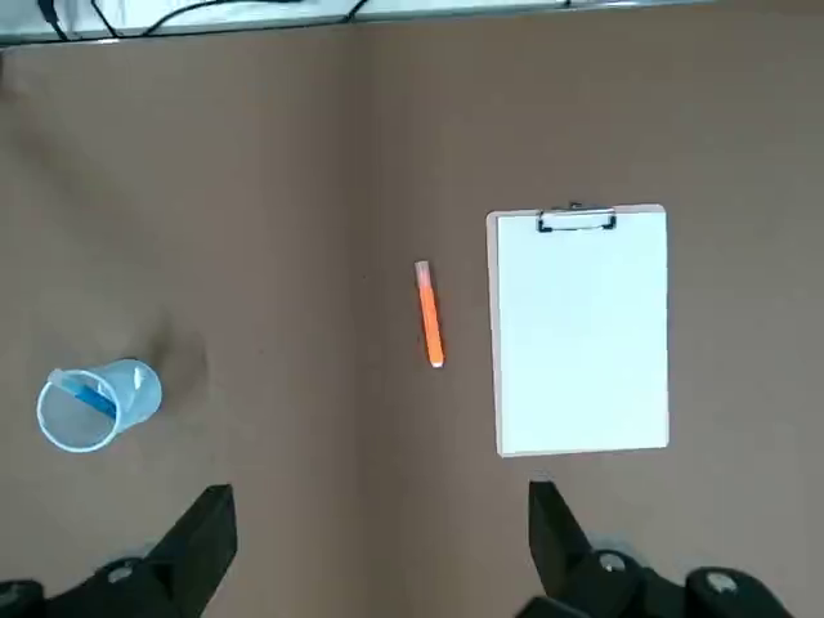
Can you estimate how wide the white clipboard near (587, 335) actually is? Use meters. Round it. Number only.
0.22
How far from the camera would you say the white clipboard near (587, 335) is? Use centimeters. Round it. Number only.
63
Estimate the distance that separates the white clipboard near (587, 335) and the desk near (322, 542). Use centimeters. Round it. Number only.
43
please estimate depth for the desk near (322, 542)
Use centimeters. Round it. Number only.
64
